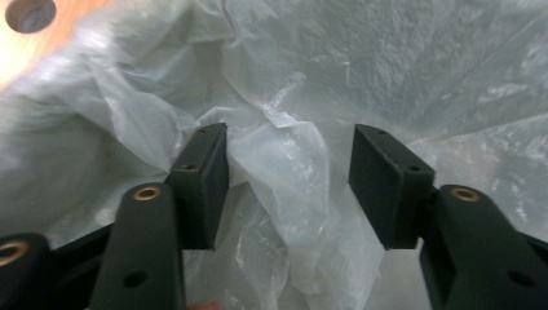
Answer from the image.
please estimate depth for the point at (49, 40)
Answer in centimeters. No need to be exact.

About 28 cm.

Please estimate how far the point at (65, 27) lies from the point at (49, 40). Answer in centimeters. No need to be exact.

About 2 cm.

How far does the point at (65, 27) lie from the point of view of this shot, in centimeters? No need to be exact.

About 29 cm.

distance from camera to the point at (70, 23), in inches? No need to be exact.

About 11 in.

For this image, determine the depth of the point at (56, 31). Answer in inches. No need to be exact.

About 11 in.

